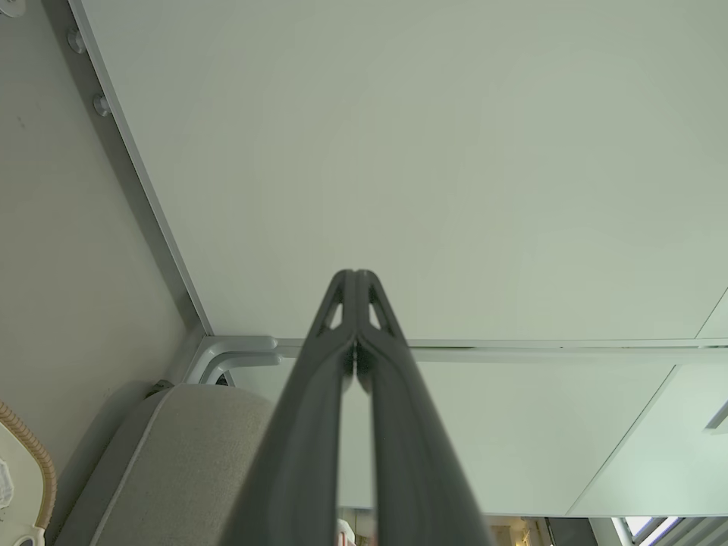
**Question:** Find the real distance, not the image one, between pixel (164, 441) and pixel (72, 175).
**Answer:** roughly 43.6 centimeters

**Question:** Does the gap between the lens and pixel (335, 263) exceed 30 centimeters?
**Answer:** yes

**Question:** Depth order question: does pixel (164, 441) come after pixel (626, 319) going away from the camera?
**Answer:** no

**Question:** Compute the depth of pixel (21, 377) in camera coordinates.
**Answer:** roughly 46.0 centimeters

**Question:** Does pixel (145, 306) fall at a range of less than 50 centimeters from the camera?
**Answer:** no

